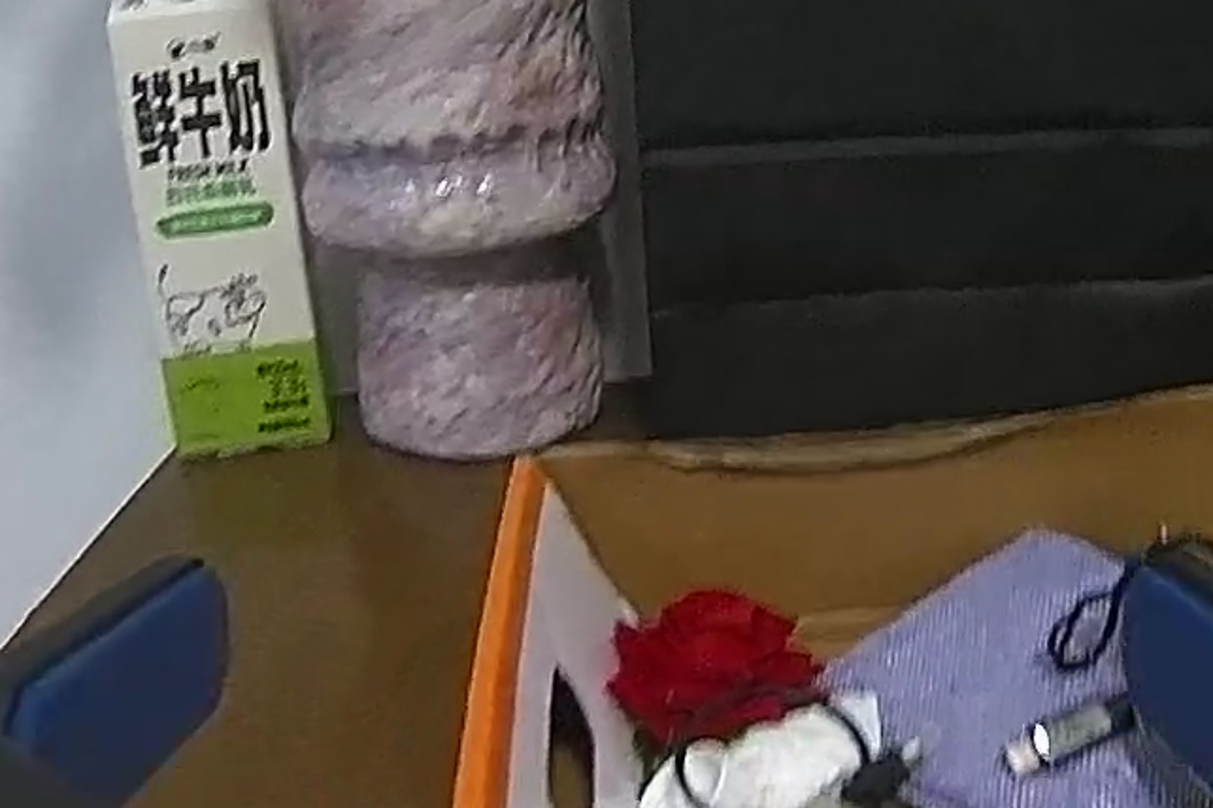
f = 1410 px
[request] Determine the physical width of the red rose at x=714, y=663. I need it in millimetres. Reply in plain English.
[reply] Somewhere near 50 mm.
[request] Out of the purple cloth at x=966, y=671 and the milk carton at x=200, y=108, which is closer in? Reply in plain English.
[reply] That would be the purple cloth.
